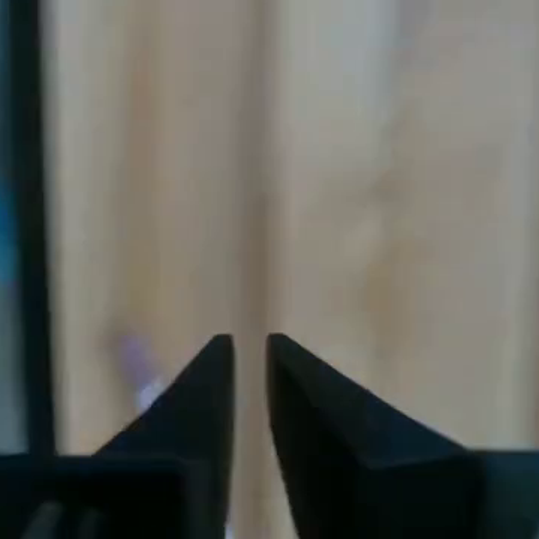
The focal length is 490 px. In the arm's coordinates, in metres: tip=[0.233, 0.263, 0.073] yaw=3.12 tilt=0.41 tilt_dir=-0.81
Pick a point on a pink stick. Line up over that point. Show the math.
Pink stick: at (135, 364)
Where the gripper would land: (297, 303)
Error right in the image ≈ -0.065 m
Error up in the image ≈ -0.027 m
Image right, in the arm's axes = (cos(yaw), sin(yaw)) = (cos(3.12), sin(3.12)) = (-1.000, 0.022)
Image up, in the arm's axes = (-sin(yaw), cos(yaw)) = (-0.022, -1.000)
Move = error right × image right + error up × image up = -0.065 × (-1.000, 0.022) + (-0.027) × (-0.022, -1.000) = (0.066, 0.026) m
Target = tip + move = (0.233, 0.263) + (0.066, 0.026) = (0.299, 0.289) m
Length of the move = √(0.066² + 0.026²) = 0.071 m
Already lined up (within 0.02 m)? 0.071 ≥ 0.02, so no
